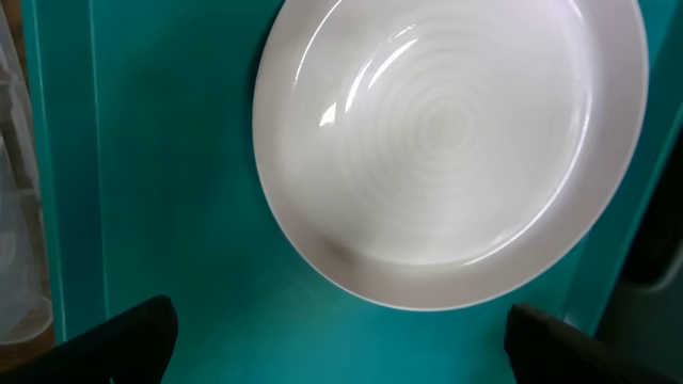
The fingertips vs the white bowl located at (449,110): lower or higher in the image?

lower

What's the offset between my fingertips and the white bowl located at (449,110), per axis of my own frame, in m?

0.054 m to the right, 0.033 m up, 0.104 m forward

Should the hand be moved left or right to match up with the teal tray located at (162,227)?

left

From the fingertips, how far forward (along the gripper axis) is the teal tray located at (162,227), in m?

0.074 m

